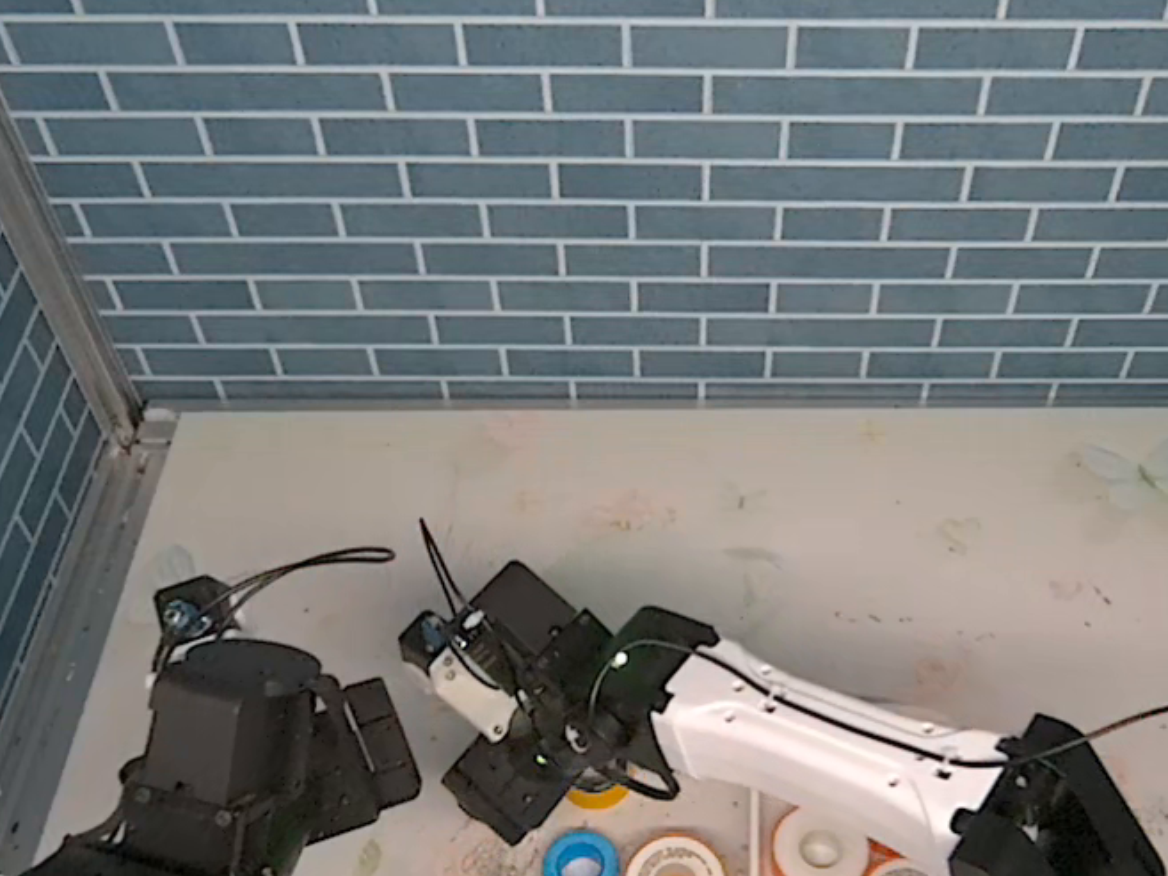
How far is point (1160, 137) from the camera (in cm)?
104.8
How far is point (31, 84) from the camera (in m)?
1.01
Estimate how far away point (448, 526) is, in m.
1.15
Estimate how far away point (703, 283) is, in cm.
116.9
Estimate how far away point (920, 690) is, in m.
1.04
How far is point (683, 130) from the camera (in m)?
1.04
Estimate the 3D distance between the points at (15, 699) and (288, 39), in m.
0.58
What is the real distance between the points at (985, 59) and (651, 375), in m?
0.42
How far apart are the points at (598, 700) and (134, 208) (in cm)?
70.4
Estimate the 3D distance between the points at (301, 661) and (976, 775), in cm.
30.8
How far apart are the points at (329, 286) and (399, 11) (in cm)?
28.0
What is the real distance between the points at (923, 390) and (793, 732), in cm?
69.3
